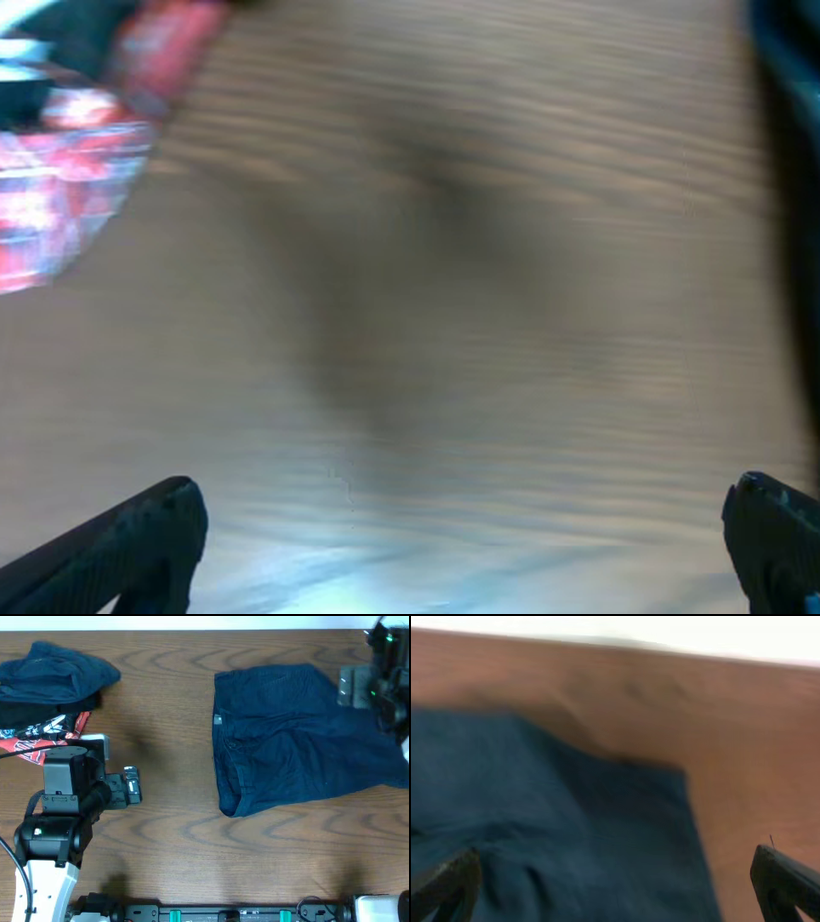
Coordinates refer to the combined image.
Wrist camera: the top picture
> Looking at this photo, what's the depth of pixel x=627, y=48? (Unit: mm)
Somewhere near 331 mm.
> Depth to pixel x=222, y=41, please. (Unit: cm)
It's 32.1 cm away.
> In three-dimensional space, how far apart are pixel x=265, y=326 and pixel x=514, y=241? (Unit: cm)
Best guess: 13.8 cm.
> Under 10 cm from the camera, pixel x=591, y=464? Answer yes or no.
no
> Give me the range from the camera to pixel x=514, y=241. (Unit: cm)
Roughly 30.0 cm from the viewpoint.
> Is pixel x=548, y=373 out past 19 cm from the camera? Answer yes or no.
yes
